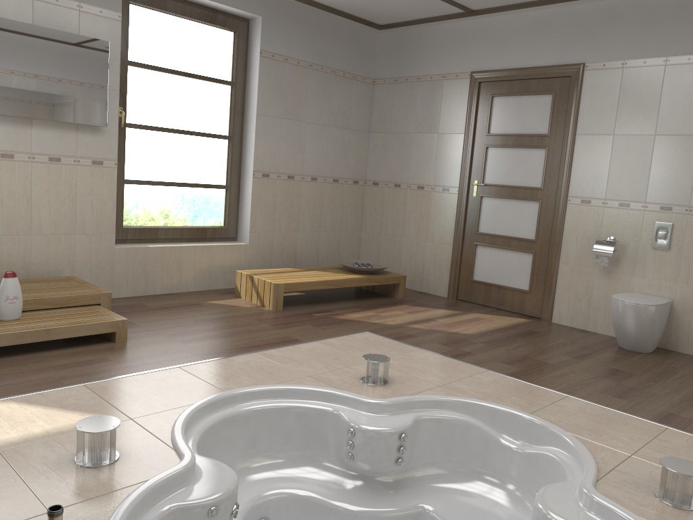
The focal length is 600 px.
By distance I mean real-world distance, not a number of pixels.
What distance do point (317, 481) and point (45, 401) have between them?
4.23 feet

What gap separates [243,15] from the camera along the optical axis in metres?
5.29

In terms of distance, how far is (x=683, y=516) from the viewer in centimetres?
208

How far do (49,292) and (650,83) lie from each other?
14.6 ft

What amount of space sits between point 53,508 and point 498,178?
15.6ft

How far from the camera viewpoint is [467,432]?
296cm

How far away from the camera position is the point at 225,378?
3100 mm

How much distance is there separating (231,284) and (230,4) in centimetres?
241

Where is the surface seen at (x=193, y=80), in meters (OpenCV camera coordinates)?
(-1.30, -1.52, 5.10)

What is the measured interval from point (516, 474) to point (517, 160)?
10.4ft

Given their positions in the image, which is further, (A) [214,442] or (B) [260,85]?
(B) [260,85]

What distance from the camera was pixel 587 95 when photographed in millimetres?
4808

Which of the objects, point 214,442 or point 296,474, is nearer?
point 214,442

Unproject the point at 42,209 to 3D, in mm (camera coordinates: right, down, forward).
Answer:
(-2136, -354, 4214)

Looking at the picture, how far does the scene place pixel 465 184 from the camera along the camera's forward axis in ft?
18.5

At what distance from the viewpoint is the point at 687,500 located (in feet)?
7.06

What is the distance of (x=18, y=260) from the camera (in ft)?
13.6

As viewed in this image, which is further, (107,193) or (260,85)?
(260,85)

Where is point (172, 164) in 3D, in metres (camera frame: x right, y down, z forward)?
(-1.47, -0.81, 5.08)

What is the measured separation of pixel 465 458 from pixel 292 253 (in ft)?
10.9

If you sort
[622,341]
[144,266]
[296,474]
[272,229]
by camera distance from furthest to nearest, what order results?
[272,229]
[144,266]
[622,341]
[296,474]

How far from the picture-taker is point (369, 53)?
6.28 metres

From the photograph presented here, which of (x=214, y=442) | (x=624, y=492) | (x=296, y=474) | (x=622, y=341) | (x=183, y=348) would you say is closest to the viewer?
(x=624, y=492)
